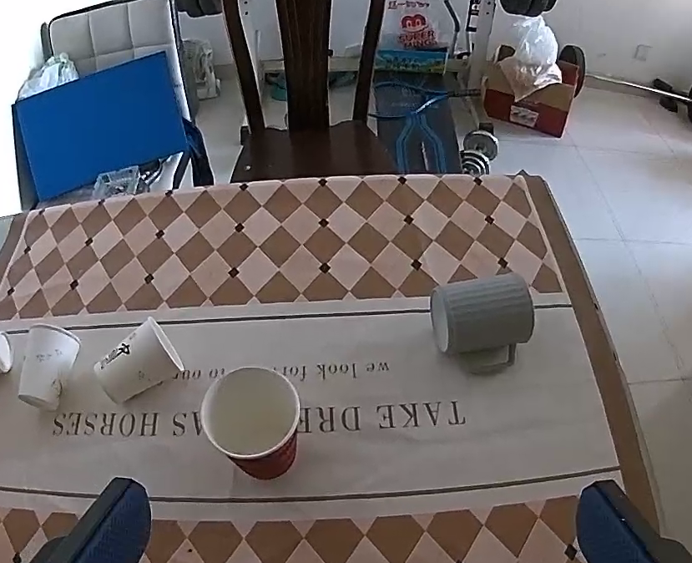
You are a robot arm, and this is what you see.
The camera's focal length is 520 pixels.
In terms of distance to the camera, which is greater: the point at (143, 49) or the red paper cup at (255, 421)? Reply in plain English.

My answer is the point at (143, 49).

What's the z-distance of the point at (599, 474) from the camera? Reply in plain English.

Roughly 0.502 m from the viewpoint.

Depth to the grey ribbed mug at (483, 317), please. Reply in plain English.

0.553 m or so.

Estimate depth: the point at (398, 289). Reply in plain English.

It's 0.670 m away.

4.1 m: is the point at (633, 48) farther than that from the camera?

no

